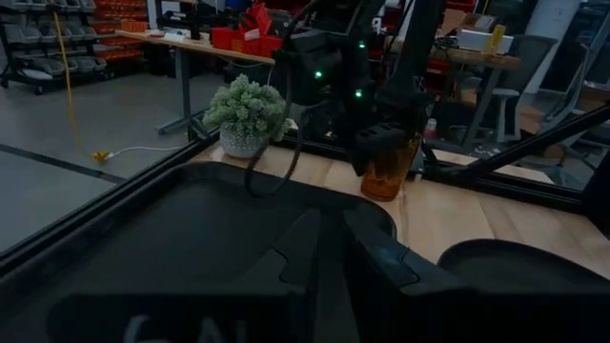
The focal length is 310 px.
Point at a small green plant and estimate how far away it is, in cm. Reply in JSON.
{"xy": [246, 106], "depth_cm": 53.6}
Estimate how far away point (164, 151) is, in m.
2.564
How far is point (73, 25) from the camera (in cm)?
366.6
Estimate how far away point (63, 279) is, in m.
0.309
